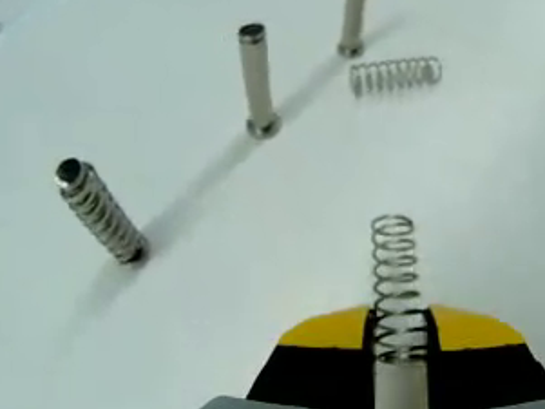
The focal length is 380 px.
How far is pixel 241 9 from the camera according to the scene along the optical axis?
0.251m

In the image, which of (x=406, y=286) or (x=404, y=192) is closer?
(x=406, y=286)

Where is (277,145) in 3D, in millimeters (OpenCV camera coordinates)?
(2, -28, 183)

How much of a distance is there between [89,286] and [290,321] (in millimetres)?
88

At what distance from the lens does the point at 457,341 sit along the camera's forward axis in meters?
0.082

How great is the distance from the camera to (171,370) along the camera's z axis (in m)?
0.134

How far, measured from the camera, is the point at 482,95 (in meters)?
0.189

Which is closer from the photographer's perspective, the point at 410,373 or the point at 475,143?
the point at 410,373

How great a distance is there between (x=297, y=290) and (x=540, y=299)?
99mm

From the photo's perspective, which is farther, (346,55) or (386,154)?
(346,55)

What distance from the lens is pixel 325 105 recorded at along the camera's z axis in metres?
0.194

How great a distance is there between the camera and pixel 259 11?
0.810ft

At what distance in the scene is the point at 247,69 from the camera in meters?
0.153

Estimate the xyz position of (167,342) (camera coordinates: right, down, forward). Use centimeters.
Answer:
(-4.3, 5.4, 13.9)

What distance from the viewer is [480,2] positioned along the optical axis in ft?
0.802

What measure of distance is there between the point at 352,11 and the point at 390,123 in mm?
69

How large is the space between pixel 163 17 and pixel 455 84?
0.211m

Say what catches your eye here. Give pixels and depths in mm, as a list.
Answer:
- loose spring [397,75]: 199 mm
